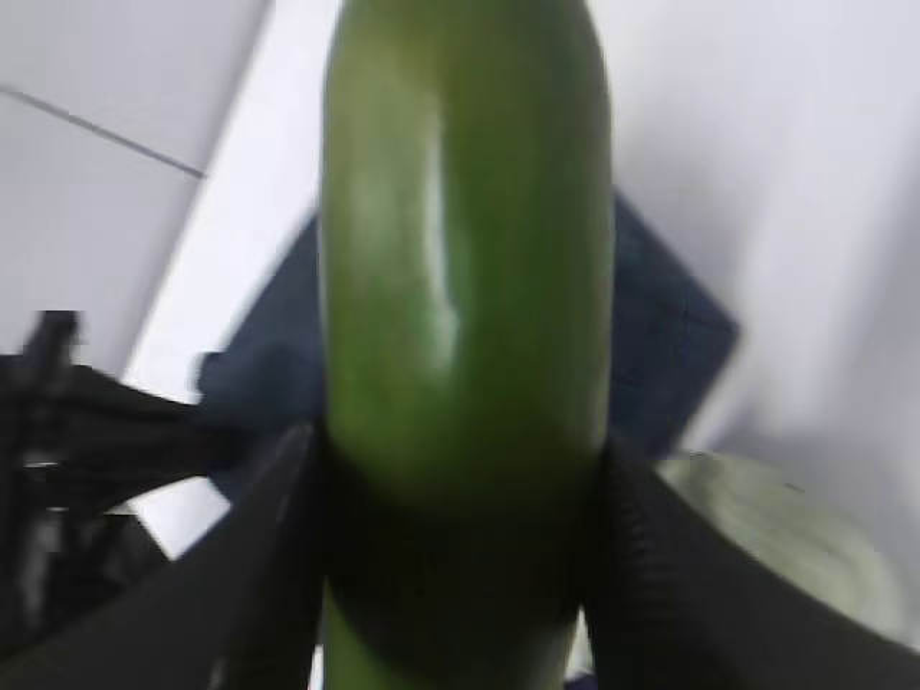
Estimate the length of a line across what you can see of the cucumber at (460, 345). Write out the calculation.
Actual size: about 3.9 cm
Edges: (327, 345), (608, 345)
Size in pixels = 608 - 327 = 281 px
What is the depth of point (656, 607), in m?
0.071
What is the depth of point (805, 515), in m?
0.279
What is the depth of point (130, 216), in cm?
72.3
